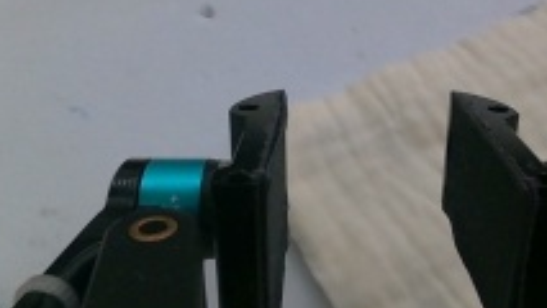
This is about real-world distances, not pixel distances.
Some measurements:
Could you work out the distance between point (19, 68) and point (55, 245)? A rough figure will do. around 3 inches
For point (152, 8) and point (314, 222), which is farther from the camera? point (152, 8)
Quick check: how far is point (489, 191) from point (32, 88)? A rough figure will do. around 6 inches
